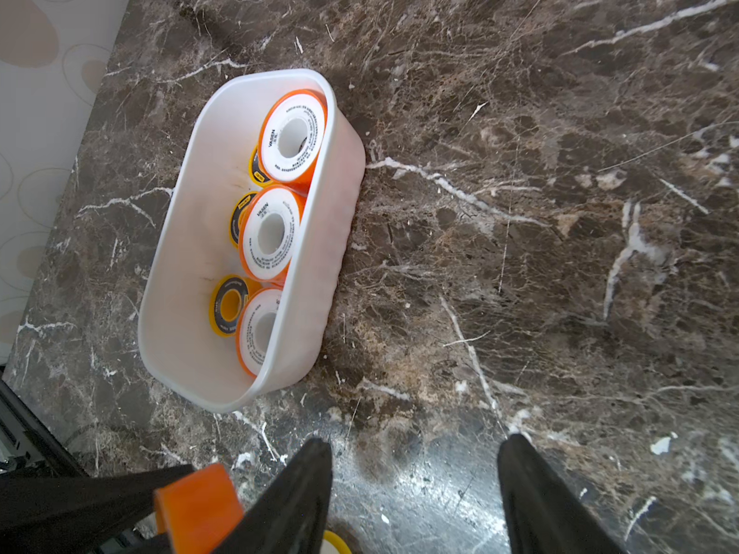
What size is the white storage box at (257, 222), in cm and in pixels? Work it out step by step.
Physical size ≈ 24.2 cm
Opposite edges: (209, 409), (297, 69)
Apparent size = √((297 - 209)² + (409 - 69)²) = 351 px
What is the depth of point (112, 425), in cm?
37.0
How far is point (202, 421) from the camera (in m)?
0.31
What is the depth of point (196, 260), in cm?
29.8
